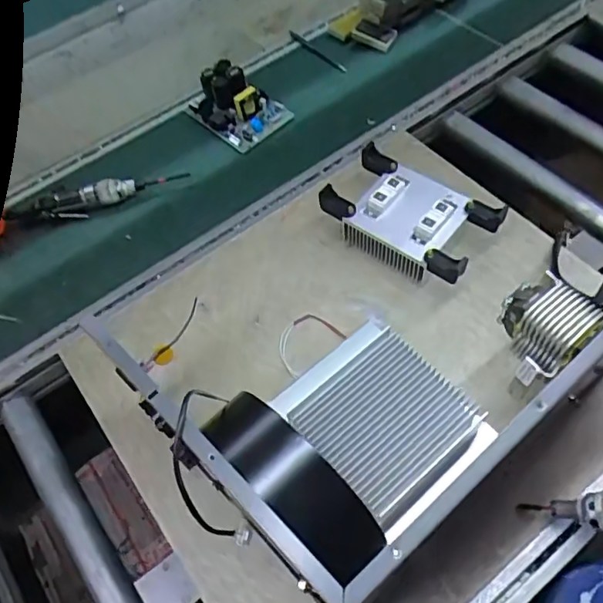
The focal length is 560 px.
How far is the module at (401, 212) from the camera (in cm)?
88.0
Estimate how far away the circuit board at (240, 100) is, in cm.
104.2
